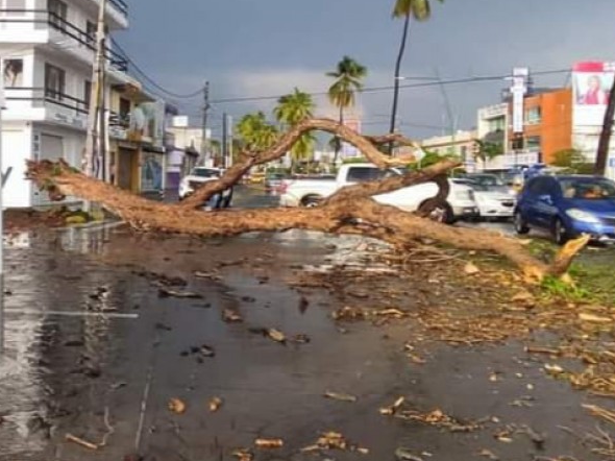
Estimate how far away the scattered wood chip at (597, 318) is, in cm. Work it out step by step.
Edge pixels: (577, 315), (612, 320)
Actual size ≈ 39.4 cm
Size in the image = √((612 - 577)² + (320 - 315)²) = 35 px
Focal length ≈ 820 px
Depth = focal length × actual size / size in the image = 820 × 39.4 / 35 = 923.1 cm
